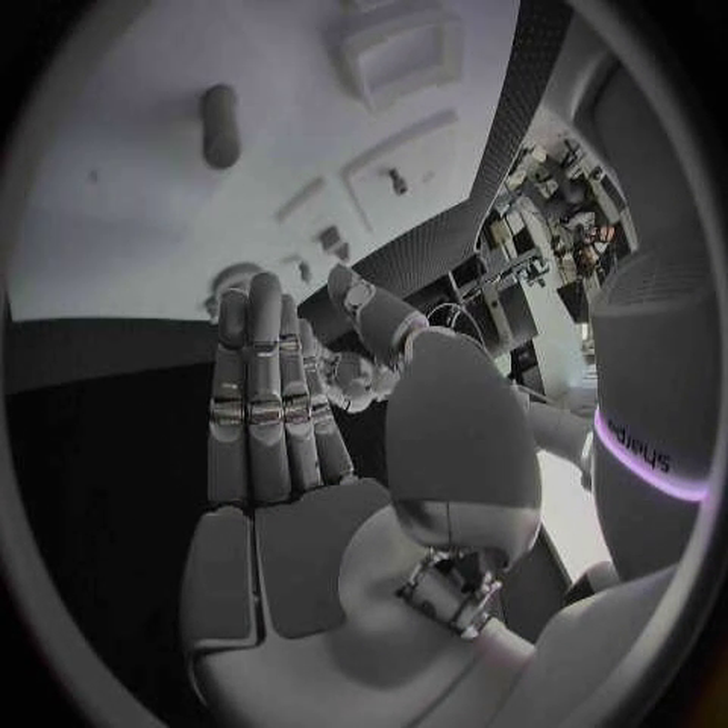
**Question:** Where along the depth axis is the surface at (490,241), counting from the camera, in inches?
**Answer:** about 43.7 in

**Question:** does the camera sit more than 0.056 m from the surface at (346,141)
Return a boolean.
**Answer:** true

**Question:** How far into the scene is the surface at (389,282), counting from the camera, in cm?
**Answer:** about 48.4 cm

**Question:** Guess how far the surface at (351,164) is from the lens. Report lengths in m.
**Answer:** about 0.140 m

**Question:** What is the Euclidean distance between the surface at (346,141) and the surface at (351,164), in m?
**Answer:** about 0.022 m

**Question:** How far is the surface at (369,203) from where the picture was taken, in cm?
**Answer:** about 19.6 cm

